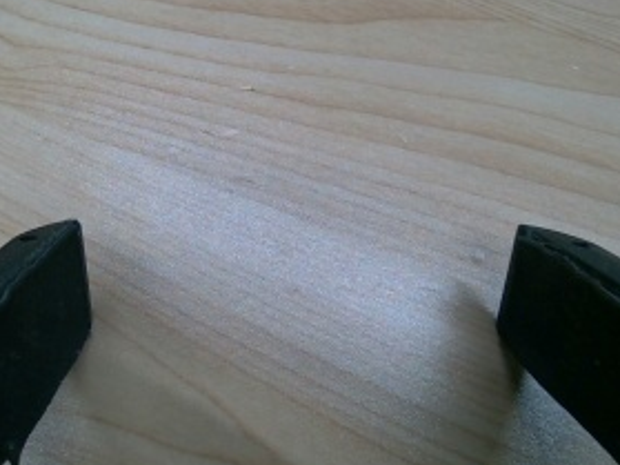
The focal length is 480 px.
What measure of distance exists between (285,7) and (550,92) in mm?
76

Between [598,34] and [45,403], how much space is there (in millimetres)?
167

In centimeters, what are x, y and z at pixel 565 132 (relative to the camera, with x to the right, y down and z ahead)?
(6.4, -2.5, 13.0)

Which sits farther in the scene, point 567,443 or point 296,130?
point 296,130

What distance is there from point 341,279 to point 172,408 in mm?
43

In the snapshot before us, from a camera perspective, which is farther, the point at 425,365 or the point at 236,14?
the point at 236,14

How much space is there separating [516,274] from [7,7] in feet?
0.491

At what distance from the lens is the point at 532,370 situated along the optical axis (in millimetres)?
91

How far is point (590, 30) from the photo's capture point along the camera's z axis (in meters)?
0.148

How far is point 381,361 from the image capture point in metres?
0.099

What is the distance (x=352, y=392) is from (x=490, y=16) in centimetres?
11.6

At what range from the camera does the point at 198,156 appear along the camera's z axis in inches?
4.53

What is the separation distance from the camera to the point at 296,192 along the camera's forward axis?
11.4cm

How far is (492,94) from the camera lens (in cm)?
13.3

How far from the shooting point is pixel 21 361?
62 mm

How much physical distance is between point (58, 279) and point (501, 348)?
8.5 centimetres

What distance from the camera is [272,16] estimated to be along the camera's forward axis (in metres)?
0.139

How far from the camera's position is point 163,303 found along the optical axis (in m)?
0.098

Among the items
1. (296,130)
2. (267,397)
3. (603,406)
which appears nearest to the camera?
(603,406)

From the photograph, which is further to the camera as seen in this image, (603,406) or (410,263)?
(410,263)

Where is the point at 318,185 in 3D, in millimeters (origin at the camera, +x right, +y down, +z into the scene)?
(2, -11, 115)

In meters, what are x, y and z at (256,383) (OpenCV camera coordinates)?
(-0.011, 0.029, 0.094)

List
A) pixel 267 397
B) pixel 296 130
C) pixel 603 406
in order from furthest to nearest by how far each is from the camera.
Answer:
pixel 296 130
pixel 267 397
pixel 603 406
